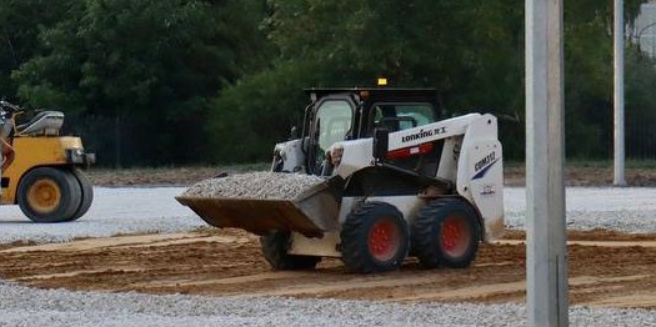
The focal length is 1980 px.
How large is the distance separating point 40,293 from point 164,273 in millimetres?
2830

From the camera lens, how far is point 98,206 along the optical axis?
35802mm

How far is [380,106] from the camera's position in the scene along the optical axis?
2204 centimetres

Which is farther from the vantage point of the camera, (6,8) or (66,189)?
(6,8)

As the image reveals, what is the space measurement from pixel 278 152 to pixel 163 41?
38402mm

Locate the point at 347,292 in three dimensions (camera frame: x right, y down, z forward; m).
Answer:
(0.18, 1.18, 18.14)

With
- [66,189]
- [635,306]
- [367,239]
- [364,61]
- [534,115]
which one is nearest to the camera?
[534,115]

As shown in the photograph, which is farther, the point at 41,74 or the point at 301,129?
the point at 41,74

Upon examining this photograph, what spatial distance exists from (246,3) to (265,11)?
4.24 feet

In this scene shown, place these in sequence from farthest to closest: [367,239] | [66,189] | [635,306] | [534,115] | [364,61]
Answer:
[364,61] > [66,189] > [367,239] > [635,306] > [534,115]

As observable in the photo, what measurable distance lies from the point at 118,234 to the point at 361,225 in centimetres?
801

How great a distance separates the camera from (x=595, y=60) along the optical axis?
57.9m

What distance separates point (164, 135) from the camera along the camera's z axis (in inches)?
2443

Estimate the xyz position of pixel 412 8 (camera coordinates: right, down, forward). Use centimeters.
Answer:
(242, -446, 5719)

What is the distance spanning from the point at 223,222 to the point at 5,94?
45.5 metres

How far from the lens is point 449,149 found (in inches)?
832

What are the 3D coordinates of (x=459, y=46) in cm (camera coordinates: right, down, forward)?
(371, -332, 5692)

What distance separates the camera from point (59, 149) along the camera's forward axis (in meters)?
29.9

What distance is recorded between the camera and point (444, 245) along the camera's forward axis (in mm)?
20507

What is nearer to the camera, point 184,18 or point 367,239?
point 367,239

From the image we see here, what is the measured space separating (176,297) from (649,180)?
1225 inches

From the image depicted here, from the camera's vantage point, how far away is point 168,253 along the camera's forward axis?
76.1 feet

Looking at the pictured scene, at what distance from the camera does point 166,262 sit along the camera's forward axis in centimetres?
2191
